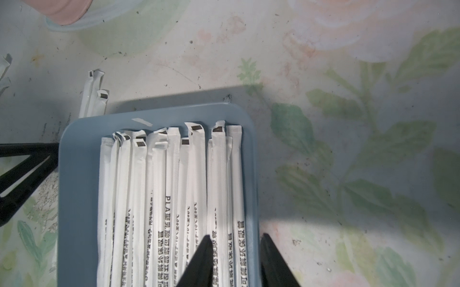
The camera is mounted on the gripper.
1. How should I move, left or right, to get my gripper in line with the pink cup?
left
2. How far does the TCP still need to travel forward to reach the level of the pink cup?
0.187 metres
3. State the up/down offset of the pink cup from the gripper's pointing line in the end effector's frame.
0.141 metres up
